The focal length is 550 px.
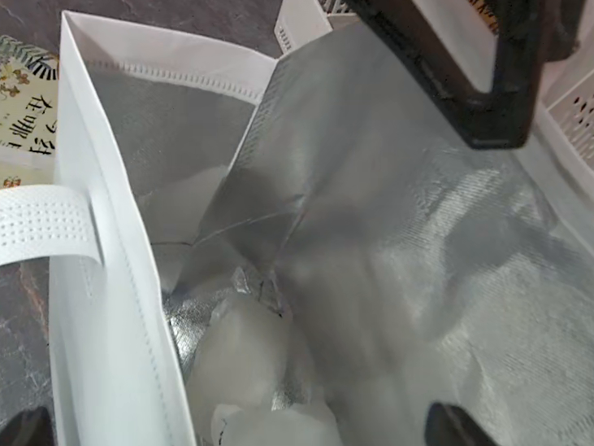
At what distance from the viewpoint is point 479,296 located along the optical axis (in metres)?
0.254

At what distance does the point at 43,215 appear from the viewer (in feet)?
0.558

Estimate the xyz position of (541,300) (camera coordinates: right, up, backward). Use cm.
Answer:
(8.9, -2.4, -22.3)

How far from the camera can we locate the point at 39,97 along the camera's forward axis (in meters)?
0.472

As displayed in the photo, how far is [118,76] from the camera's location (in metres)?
0.199

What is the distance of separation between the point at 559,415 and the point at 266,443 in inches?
6.78

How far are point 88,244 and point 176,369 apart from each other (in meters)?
0.069

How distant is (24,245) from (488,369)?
0.644 ft

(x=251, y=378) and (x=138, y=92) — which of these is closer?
(x=138, y=92)

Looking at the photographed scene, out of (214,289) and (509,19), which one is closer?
(509,19)

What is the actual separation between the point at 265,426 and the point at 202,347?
0.201 ft

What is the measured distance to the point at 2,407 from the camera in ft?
1.156

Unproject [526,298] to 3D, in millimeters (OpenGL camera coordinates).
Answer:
(86, -25, -230)

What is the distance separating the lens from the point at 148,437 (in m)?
0.139

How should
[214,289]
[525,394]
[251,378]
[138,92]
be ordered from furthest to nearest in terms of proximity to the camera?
1. [214,289]
2. [251,378]
3. [525,394]
4. [138,92]

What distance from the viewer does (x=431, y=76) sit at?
0.146m

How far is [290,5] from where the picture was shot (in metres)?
0.563

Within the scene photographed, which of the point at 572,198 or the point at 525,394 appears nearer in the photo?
the point at 572,198

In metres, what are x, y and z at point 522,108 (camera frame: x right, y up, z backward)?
(0.054, 0.027, -0.138)

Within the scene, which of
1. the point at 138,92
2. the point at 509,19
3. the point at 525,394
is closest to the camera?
the point at 509,19

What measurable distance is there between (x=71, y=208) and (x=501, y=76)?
0.134 m

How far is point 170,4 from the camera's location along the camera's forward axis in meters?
0.590

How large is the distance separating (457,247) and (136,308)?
0.161 meters
